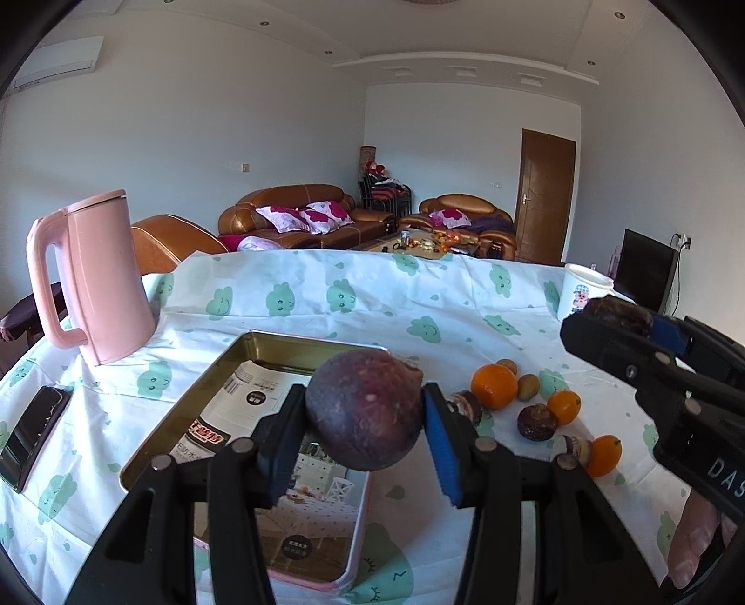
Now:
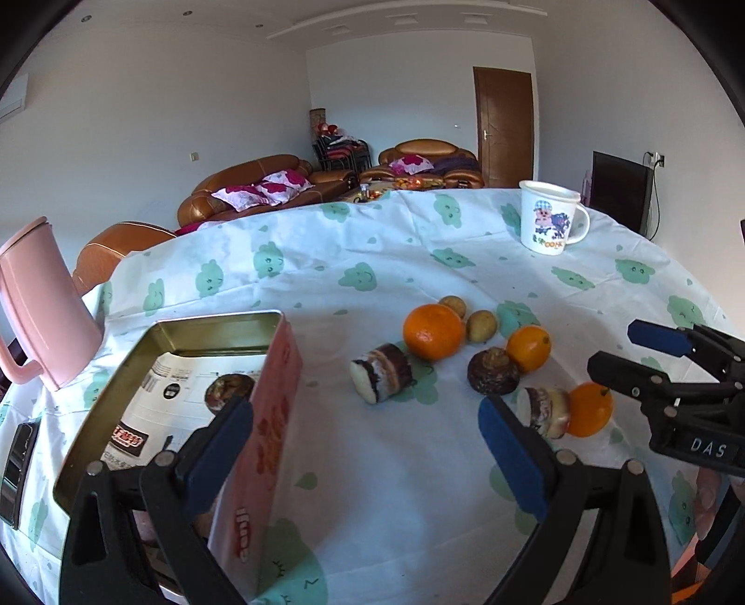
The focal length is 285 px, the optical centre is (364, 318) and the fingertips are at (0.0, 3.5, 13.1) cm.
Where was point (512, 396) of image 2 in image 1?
[548, 442]
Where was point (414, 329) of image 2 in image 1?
[483, 382]
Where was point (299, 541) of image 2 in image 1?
[388, 541]
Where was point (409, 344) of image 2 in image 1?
[476, 393]
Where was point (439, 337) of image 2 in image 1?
[501, 391]
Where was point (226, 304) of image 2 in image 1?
[298, 327]
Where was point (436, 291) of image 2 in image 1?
[490, 353]
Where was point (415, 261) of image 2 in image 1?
[471, 323]
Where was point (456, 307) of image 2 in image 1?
[512, 369]
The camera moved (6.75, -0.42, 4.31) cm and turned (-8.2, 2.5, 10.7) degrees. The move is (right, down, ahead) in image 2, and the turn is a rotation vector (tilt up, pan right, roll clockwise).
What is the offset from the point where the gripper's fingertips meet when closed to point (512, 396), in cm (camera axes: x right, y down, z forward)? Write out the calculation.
Same point in image 1: (548, 442)
Lens distortion: too large to triangulate
Depth ≈ 17.6 cm
Right of the camera ≈ 10.4 cm
Down from the camera ≈ 5.5 cm
From the fingertips = (right, down, depth) - fingertips = (10.4, 5.5, 17.6) - (0.0, 3.5, 13.1) = (10.4, 2.0, 4.5) cm
Between the fingers? no
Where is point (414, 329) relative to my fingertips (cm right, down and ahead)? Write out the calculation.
Same point in image 1: (483, 382)
Lens distortion: too large to triangulate
Depth ≈ 20.6 cm
Right of the camera = (x - centre x) * depth / focal length = (414 - 364) * 20.6 / 285 = 3.6 cm
Down from the camera = (y - centre y) * depth / focal length = (329 - 318) * 20.6 / 285 = 0.8 cm
From the fingertips = (right, down, depth) - fingertips = (3.6, 0.8, 20.6) - (0.0, 3.5, 13.1) = (3.6, -2.7, 7.5) cm
Between the fingers? no
